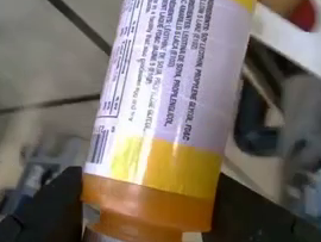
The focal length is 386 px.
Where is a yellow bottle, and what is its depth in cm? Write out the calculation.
Position in the image: (177, 66)
Edges: (100, 105), (228, 132)
Apparent size = sqrt((228 - 100)^2 + (132 - 105)^2) = 131 px
Physical size ≈ 3.0 cm
Depth = focal length * physical size / apparent size = 386 * 3.0 / 131 = 8.8 cm
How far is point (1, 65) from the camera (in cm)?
244.7
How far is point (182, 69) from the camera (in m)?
0.084
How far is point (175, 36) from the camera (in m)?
0.085
